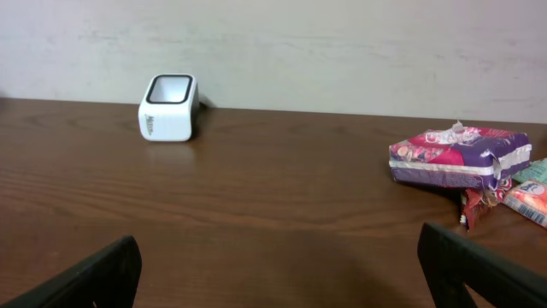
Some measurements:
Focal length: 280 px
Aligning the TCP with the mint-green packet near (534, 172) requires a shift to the right.
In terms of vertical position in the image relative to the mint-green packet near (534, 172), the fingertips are further down.
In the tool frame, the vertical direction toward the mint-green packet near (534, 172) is down.
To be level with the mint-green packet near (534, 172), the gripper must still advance 9.8 inches.
